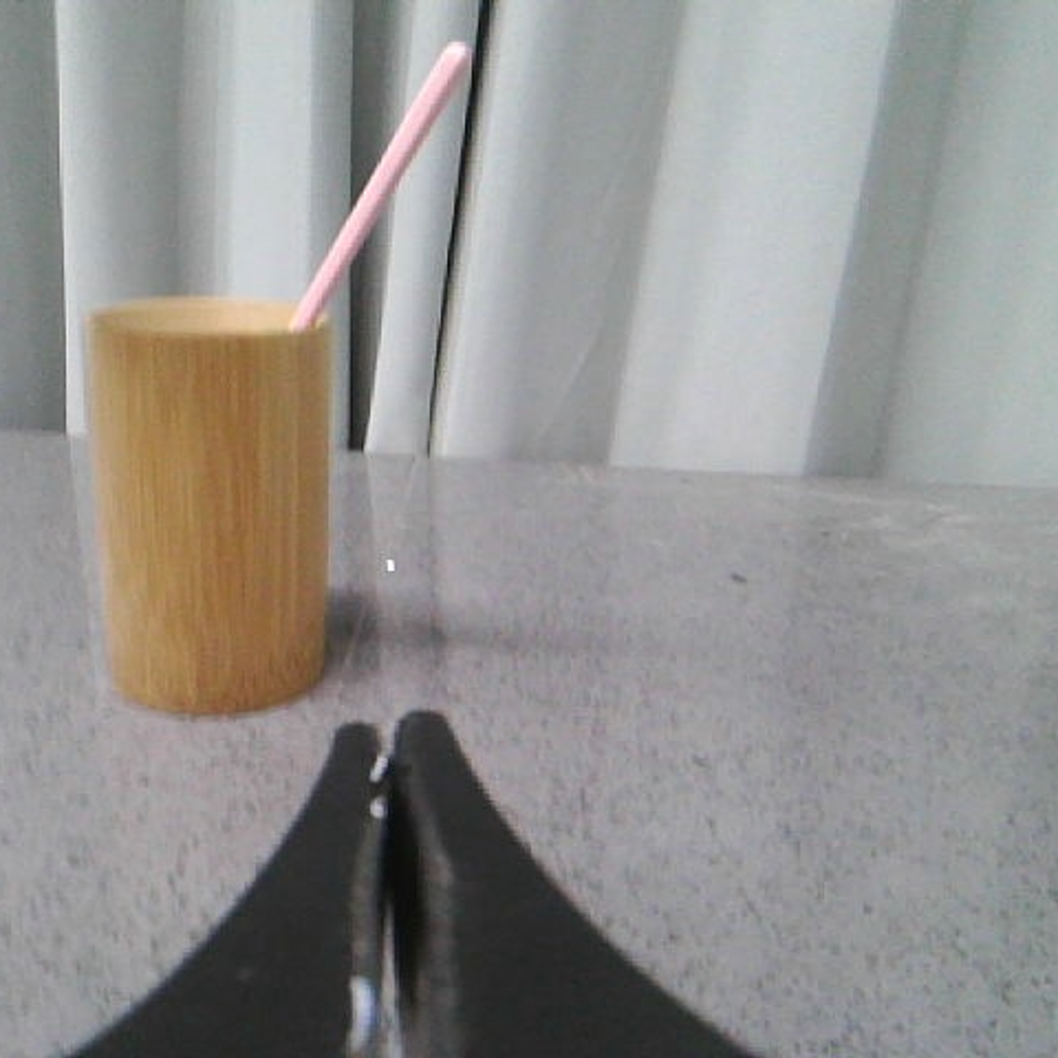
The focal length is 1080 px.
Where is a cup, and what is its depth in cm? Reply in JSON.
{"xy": [210, 397], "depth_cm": 33.4}
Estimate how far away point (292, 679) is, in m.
0.38
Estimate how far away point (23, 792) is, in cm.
32.3
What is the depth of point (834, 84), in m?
0.61
